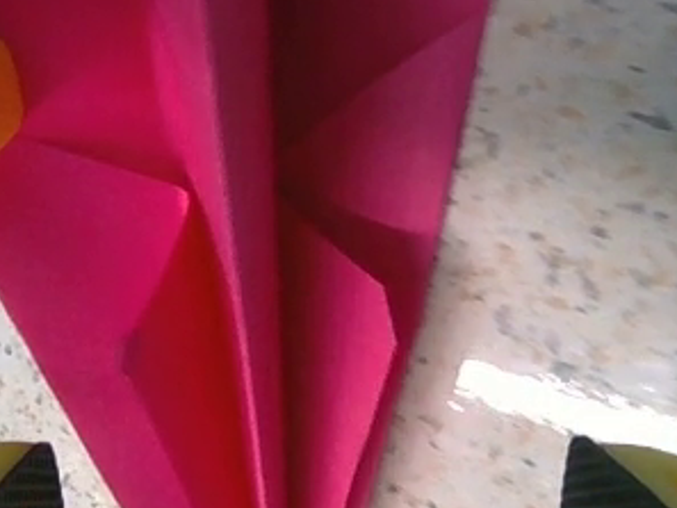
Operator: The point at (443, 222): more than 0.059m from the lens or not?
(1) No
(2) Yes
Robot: 2
